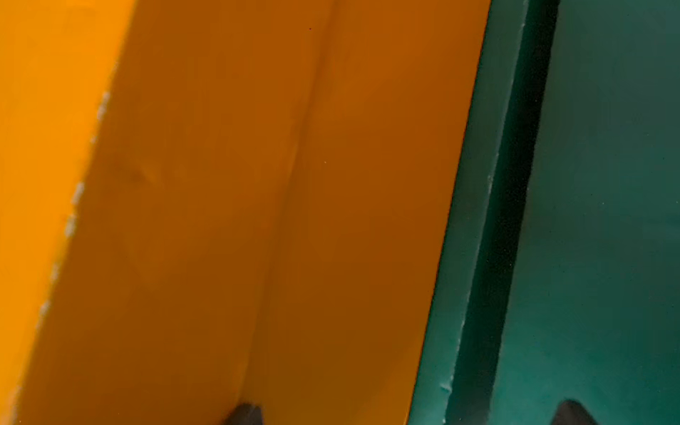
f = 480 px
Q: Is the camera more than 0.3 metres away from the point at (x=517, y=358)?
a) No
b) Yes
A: a
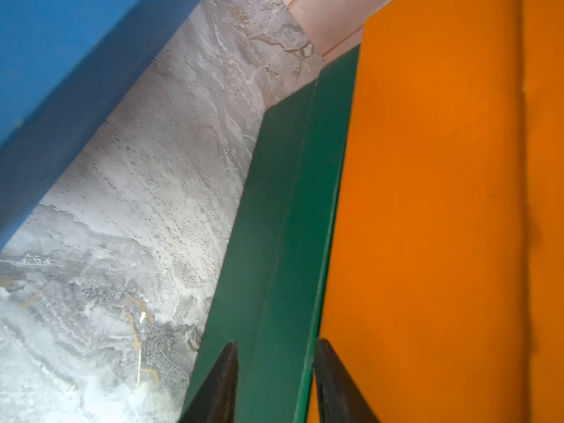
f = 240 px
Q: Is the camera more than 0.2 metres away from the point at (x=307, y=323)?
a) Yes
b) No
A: b
